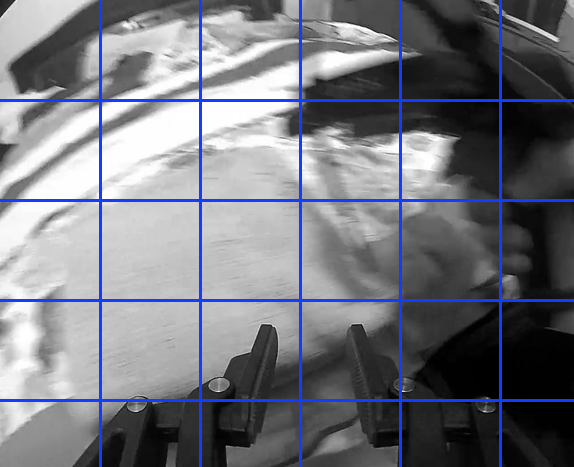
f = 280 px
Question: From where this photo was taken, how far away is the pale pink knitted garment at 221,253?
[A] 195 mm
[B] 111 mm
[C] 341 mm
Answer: A

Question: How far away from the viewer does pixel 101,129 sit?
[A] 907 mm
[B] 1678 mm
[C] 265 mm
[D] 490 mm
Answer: D

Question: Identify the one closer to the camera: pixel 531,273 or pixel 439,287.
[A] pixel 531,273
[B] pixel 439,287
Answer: A

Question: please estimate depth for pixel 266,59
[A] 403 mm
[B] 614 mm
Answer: B

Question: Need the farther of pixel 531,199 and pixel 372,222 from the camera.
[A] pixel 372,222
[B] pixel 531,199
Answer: A

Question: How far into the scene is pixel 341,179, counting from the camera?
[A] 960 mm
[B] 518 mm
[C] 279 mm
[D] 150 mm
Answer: C

